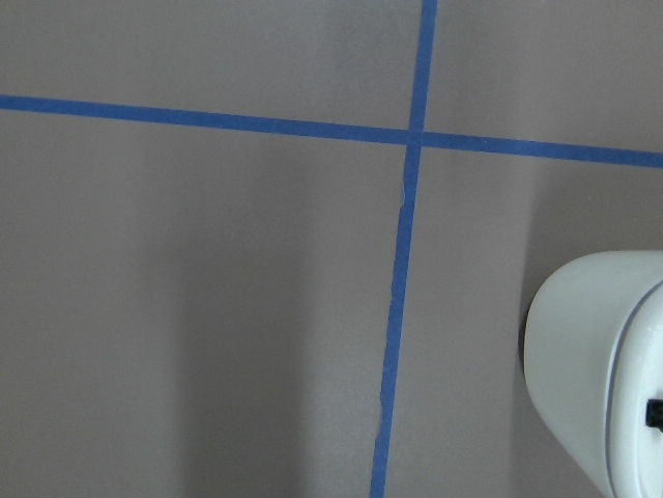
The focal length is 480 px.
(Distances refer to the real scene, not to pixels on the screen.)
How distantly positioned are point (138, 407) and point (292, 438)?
111mm

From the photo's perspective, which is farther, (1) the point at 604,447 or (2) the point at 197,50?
(2) the point at 197,50

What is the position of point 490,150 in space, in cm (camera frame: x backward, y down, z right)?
(-32.1, -6.5, 10.6)

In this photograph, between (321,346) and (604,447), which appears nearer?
(604,447)

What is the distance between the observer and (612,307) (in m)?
0.21

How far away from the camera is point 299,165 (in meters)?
0.33

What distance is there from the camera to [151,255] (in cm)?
33.4

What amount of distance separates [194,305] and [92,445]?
126 mm

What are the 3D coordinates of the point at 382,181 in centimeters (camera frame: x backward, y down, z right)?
(-32.5, -4.5, 3.4)

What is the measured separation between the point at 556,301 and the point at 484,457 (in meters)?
0.13

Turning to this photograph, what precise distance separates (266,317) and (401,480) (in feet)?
0.48

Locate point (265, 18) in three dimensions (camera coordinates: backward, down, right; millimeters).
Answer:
(-324, -155, -45)

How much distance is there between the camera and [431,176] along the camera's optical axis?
0.32 m

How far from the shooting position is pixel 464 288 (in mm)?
325

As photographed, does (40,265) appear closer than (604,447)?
No

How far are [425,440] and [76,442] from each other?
0.25 m

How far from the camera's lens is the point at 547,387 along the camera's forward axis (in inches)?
10.66

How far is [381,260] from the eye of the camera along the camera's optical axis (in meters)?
0.33

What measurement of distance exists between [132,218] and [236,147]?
8.8 cm

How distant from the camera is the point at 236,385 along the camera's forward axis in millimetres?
335

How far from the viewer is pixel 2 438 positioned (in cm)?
34.4
